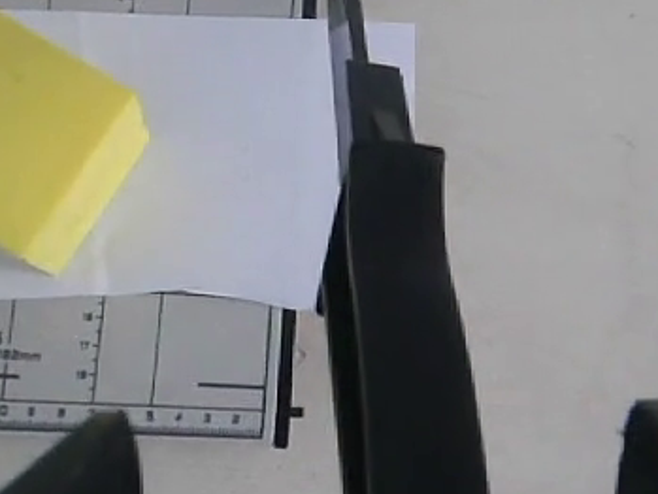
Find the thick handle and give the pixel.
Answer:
(413, 487)

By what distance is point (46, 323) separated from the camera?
334mm

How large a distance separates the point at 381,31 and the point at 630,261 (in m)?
0.147

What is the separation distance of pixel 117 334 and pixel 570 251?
0.190 m

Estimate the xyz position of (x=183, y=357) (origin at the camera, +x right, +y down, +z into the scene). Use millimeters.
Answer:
(-52, 39, 337)

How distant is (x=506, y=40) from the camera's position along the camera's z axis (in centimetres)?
40.4

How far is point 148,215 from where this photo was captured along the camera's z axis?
342 mm

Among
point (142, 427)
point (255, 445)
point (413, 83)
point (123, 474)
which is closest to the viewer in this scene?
point (123, 474)

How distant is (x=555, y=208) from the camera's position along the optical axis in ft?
1.299

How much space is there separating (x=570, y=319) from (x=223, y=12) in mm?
190

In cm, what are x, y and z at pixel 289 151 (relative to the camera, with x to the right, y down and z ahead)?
(-1.5, -3.6, 35.0)

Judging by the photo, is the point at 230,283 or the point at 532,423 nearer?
the point at 230,283

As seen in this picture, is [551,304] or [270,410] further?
[551,304]

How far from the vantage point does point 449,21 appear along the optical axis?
15.86 inches

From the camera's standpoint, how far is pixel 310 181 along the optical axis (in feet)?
1.145

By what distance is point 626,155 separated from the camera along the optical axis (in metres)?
0.402

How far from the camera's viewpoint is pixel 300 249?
1.134 ft

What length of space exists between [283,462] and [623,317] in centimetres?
15.5
